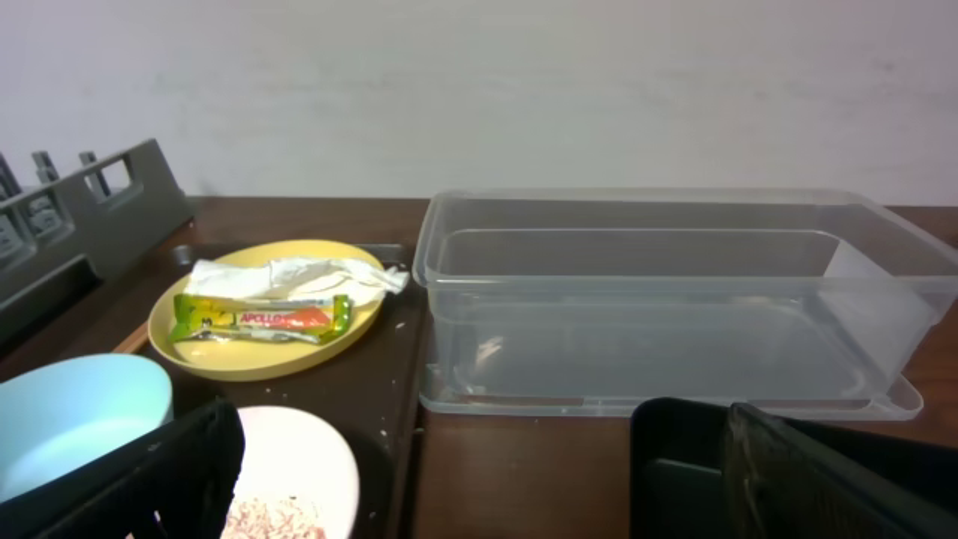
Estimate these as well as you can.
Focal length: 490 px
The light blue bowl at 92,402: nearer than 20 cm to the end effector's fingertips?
No
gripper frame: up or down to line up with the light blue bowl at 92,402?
Down
